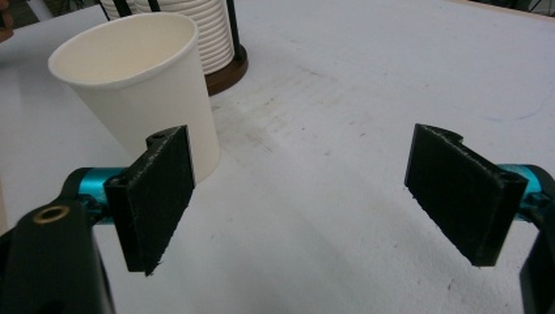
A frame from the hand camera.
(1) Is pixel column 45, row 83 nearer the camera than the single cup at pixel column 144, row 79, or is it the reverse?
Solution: single cup at pixel column 144, row 79
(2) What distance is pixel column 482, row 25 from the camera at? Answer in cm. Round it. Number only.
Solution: 31
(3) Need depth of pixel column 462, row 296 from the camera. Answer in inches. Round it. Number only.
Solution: 5
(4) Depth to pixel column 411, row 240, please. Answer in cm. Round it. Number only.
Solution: 15
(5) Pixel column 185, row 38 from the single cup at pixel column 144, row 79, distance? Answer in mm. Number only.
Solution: 56
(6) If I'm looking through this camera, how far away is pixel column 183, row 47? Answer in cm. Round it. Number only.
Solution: 13
